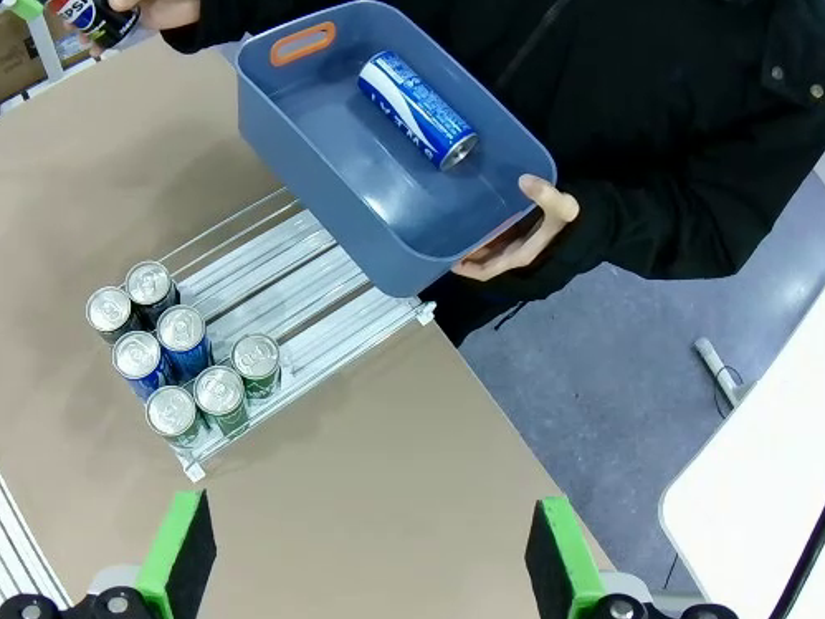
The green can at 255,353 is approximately 0.046 m in width.
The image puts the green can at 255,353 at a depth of 0.614 m.
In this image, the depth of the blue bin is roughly 0.491 m.
